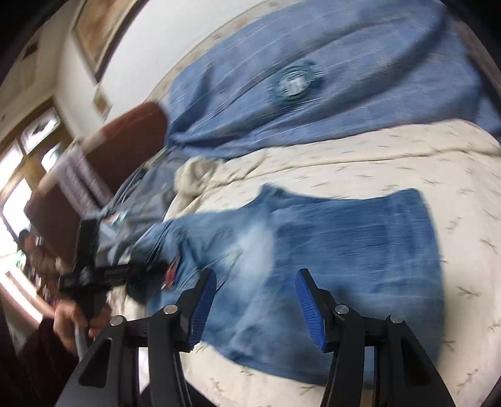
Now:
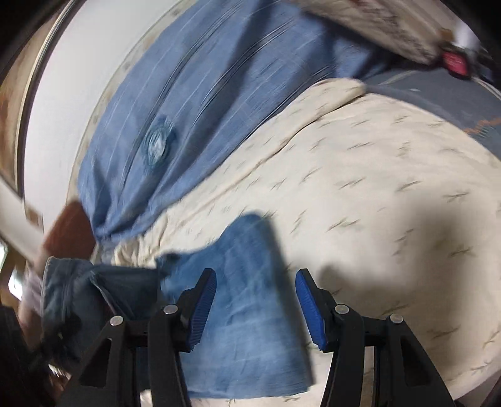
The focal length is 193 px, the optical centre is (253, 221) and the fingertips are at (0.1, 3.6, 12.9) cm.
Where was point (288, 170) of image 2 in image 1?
[442, 177]
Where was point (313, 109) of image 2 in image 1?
[465, 141]
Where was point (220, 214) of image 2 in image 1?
[356, 178]
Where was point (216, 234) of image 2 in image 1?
[351, 194]
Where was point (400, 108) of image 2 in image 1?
out of view
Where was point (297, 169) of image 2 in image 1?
[452, 180]
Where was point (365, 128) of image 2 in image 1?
[500, 183]
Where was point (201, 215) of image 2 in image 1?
[323, 169]
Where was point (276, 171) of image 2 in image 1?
[428, 170]
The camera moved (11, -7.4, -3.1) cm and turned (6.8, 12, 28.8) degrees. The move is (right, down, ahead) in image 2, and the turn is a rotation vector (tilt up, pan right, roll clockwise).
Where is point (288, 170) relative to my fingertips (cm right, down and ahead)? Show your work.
Same point in image 1: (442, 177)
Lens distortion: too large to triangulate
Estimated depth ≈ 23.5 cm
Right of the camera ≈ 4.5 cm
Down from the camera ≈ -6.4 cm
From the fingertips = (right, down, depth) − fingertips = (4.5, -6.4, 23.5) − (0.1, 3.6, 12.9) = (4.4, -10.0, 10.6) cm
Would closing now pinch that exact spot? no
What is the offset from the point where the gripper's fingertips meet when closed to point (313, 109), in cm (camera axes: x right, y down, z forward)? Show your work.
Same point in image 1: (465, 141)
Lens distortion: too large to triangulate
Estimated depth ≈ 24.6 cm
Right of the camera ≈ 9.1 cm
Down from the camera ≈ -16.9 cm
From the fingertips = (right, down, depth) − fingertips = (9.1, -16.9, 24.6) − (0.1, 3.6, 12.9) = (9.0, -20.5, 11.7) cm
Would closing now pinch that exact spot? no
